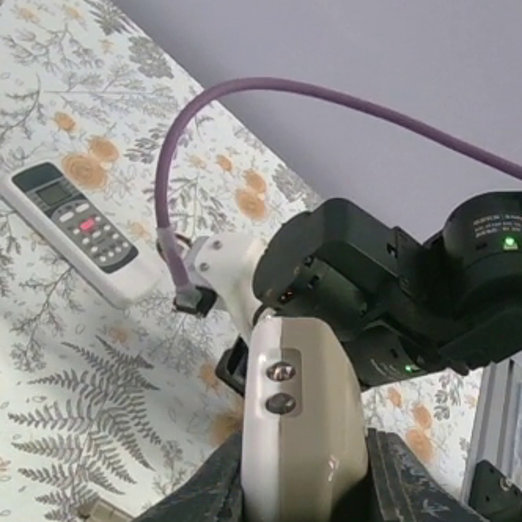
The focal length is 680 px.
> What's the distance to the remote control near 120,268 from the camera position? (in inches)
21 inches or so.
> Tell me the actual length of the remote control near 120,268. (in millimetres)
Somewhere around 131 millimetres.
